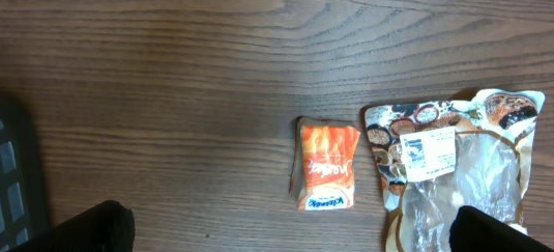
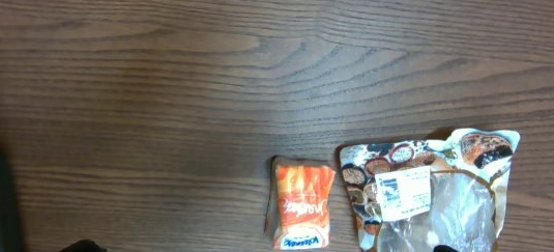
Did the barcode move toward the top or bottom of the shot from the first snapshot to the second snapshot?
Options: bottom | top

bottom

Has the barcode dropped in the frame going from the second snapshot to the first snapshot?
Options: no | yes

no

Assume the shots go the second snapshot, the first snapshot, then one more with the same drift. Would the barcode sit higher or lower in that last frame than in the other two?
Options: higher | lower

higher

